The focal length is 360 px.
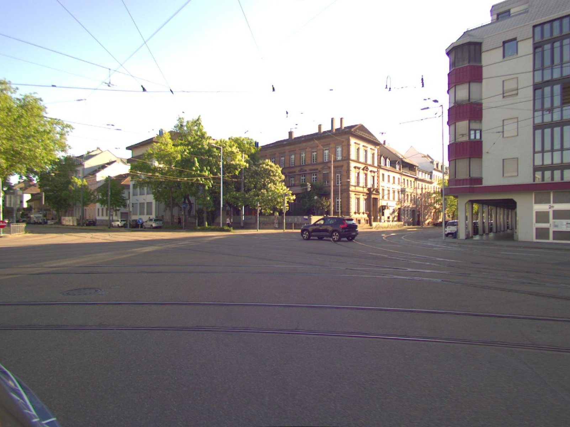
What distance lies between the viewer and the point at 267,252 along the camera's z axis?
14.9m

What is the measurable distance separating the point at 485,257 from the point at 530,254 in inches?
121

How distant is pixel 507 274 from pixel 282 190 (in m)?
39.6

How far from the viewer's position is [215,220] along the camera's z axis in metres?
51.3

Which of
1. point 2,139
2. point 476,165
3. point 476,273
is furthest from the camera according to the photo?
point 2,139

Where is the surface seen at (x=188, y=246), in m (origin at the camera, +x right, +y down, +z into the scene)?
(-4.81, 1.62, 18.05)

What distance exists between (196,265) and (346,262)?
473 cm

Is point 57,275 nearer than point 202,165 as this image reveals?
Yes

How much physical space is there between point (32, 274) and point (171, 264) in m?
3.41

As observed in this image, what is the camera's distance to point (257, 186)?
48.5 metres

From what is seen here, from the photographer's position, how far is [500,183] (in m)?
23.9

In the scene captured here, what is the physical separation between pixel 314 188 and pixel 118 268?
50795mm

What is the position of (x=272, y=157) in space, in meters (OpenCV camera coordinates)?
(-2.37, -10.80, 70.68)

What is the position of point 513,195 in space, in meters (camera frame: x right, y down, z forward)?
(16.00, -1.20, 24.16)

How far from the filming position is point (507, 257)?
1283cm

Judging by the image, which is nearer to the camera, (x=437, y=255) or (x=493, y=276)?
(x=493, y=276)

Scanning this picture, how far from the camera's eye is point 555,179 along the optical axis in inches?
851

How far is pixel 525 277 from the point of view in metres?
8.44

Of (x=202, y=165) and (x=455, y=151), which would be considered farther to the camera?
(x=202, y=165)

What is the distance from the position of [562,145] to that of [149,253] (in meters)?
28.1

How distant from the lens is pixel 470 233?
1142 inches

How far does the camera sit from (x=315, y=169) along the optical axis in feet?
205

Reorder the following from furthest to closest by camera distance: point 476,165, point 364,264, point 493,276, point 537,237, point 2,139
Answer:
point 2,139, point 476,165, point 537,237, point 364,264, point 493,276
